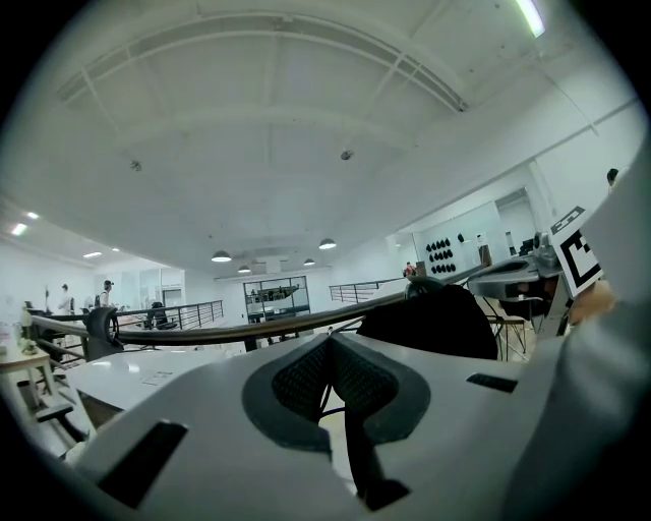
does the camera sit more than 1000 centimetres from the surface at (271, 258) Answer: no
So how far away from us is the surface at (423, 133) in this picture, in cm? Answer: about 221.2 centimetres
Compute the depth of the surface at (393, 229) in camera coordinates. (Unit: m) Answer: about 3.526 metres
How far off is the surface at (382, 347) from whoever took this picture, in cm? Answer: about 7.9 centimetres
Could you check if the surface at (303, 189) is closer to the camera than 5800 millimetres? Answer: yes
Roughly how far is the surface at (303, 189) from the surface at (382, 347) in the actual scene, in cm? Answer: about 369.5 centimetres
